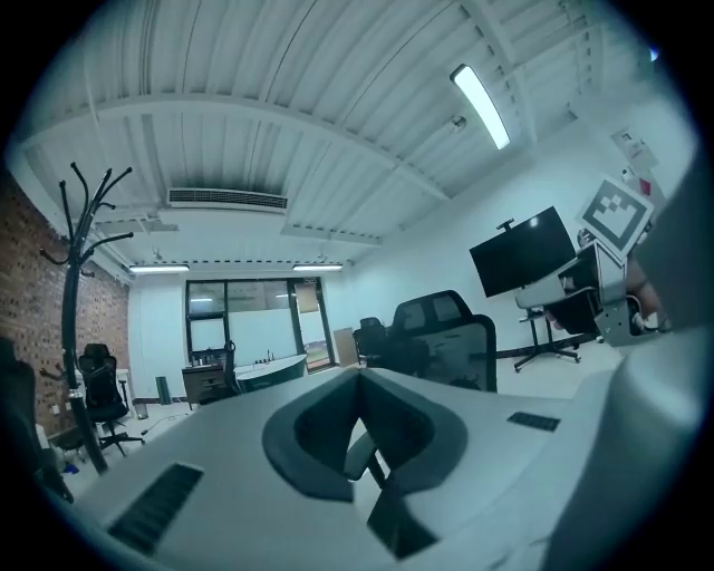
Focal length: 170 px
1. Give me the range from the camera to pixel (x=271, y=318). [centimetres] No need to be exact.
518 centimetres
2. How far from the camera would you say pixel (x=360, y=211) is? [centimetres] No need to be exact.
367 centimetres
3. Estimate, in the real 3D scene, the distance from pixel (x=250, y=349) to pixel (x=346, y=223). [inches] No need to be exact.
182 inches
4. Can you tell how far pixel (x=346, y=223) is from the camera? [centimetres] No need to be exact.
384 centimetres
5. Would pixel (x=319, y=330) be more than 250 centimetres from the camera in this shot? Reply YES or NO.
YES
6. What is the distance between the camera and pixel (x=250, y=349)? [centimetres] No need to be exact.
449 centimetres
